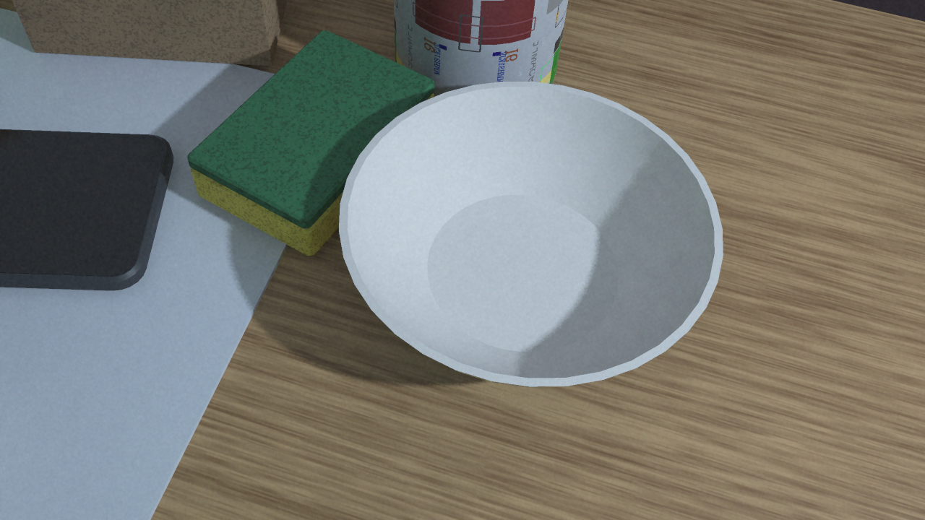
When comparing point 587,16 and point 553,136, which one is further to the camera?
point 587,16

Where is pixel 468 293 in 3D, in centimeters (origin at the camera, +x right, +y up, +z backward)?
(0.2, -1.3, -35.5)

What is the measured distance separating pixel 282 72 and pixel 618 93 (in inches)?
5.91

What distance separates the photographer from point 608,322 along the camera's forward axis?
347 mm

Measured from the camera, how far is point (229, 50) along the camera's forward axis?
1.366 feet

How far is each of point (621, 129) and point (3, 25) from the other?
287mm

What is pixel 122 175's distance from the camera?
0.37 meters

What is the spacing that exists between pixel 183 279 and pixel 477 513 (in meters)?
0.14

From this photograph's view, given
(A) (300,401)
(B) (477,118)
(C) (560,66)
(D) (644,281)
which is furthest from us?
(C) (560,66)

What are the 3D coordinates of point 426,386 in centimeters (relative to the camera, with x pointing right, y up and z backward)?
(-1.3, -4.5, -33.6)

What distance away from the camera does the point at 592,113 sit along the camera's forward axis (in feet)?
1.22

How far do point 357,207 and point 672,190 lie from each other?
120 millimetres

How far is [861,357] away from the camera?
0.35 metres

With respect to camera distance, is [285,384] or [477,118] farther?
[477,118]

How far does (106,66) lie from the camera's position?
0.42 m

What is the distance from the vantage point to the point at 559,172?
0.38 m

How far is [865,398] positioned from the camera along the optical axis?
340 millimetres

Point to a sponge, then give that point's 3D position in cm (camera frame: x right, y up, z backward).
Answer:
(303, 139), at (-6.2, 4.7, -36.7)
